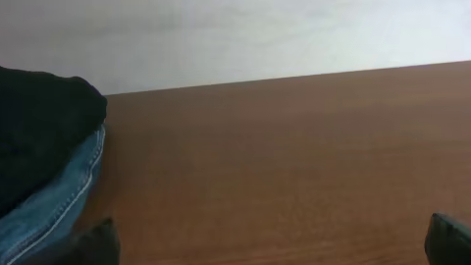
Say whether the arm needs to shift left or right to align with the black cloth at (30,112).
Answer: left
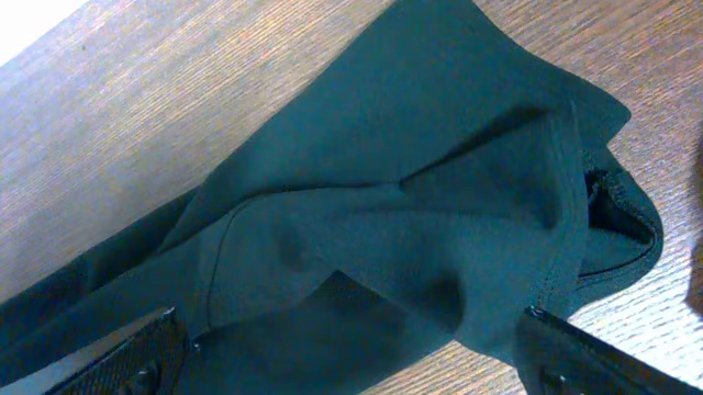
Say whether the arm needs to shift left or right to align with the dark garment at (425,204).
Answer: right
